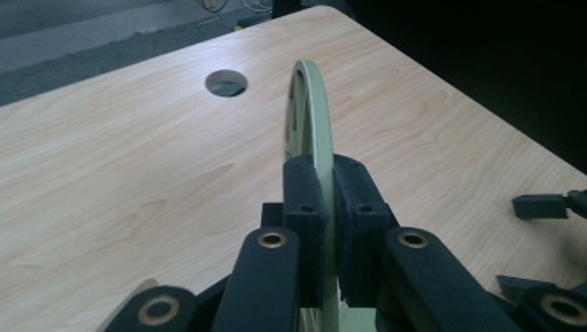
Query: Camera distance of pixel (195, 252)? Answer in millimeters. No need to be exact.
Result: Approximately 274 millimeters.
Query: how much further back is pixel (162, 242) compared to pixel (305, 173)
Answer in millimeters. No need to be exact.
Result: Approximately 174 millimeters.
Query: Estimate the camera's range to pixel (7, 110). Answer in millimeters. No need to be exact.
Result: Approximately 329 millimeters.
